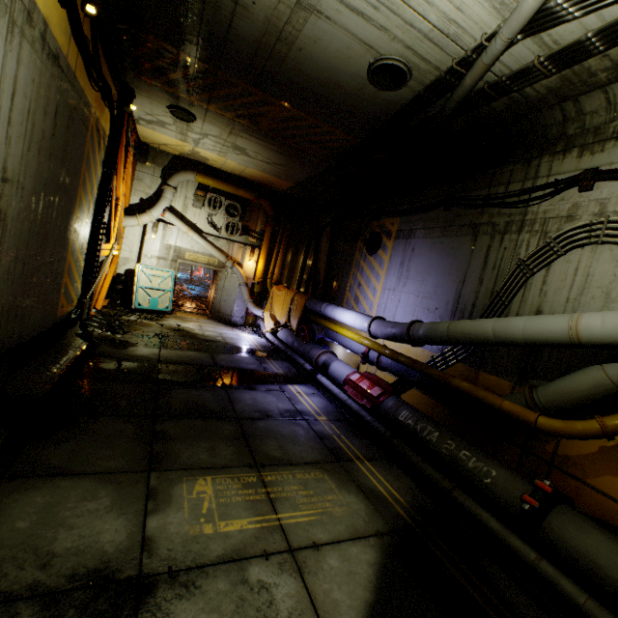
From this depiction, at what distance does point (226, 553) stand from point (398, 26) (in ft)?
24.7

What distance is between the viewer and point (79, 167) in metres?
6.19

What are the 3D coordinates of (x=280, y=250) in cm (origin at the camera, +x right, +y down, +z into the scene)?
(-147, -301, 1590)

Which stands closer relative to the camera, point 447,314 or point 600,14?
point 600,14

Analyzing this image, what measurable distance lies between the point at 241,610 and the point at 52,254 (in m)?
6.23

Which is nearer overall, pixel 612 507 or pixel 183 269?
pixel 612 507

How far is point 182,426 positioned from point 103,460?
1.37 meters

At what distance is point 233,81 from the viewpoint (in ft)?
24.1

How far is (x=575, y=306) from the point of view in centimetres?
526

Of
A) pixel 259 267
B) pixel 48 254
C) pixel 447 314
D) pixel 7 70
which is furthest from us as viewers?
pixel 259 267

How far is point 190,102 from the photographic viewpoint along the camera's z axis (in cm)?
886

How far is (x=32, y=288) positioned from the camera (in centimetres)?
506

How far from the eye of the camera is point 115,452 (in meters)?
4.33

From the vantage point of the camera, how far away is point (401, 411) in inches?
265

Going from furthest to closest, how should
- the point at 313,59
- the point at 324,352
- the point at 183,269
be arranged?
the point at 183,269 → the point at 324,352 → the point at 313,59

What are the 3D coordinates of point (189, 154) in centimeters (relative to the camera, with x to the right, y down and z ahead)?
(-521, -673, 1350)

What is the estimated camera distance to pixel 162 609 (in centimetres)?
258

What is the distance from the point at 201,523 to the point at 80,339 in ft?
22.9

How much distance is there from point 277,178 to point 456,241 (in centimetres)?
900

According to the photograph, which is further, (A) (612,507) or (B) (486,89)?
(B) (486,89)

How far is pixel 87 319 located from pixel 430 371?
10.1m

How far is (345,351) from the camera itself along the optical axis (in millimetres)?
11195

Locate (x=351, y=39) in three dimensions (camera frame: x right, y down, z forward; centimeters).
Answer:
(72, -464, 531)
